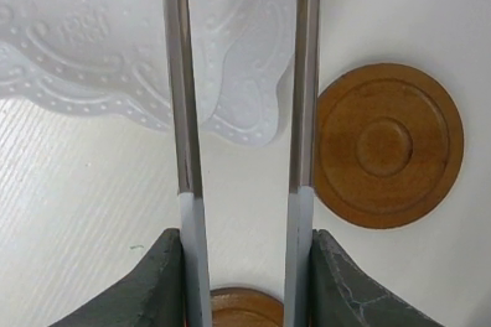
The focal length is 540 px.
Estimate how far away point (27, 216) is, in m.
0.336
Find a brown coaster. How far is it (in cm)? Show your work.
Pixel: (387, 114)
Opposite edges: (386, 228), (393, 65)
Apparent span = √((393 − 386)² + (228 − 65)²) = 163 px
Physical span ≈ 10.8 cm
Distance from the camera = focal length × physical span / apparent span = 540 × 10.8 / 163 = 35.8 cm
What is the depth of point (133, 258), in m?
0.349
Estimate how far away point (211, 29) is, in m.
0.195
